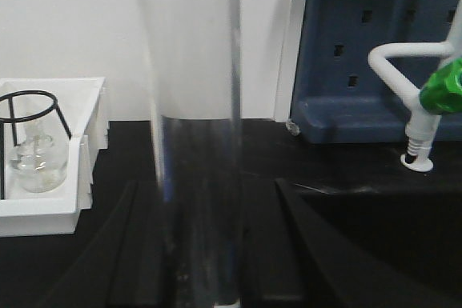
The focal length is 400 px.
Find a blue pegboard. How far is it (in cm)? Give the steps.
Pixel: (359, 11)
Opposite edges: (304, 21), (439, 41)
Size in pixels = √((439 - 304)² + (41 - 21)²) = 136 px
Physical size ≈ 21.8 cm
Distance from the camera = focal length · physical size / size in pixels = 400 · 21.8 / 136 = 64.1 cm
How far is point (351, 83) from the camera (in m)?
0.67
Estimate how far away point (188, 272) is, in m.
0.09
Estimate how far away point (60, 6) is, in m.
0.61
